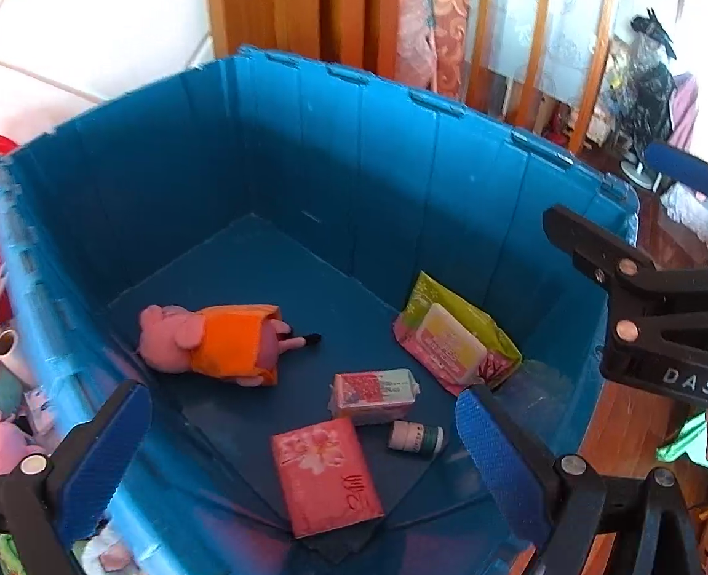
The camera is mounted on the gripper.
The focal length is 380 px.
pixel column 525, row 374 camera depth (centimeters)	38
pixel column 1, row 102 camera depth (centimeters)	36
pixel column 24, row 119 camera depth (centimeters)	42
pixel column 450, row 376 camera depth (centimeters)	45
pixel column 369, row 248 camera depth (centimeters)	53
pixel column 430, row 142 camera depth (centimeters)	38
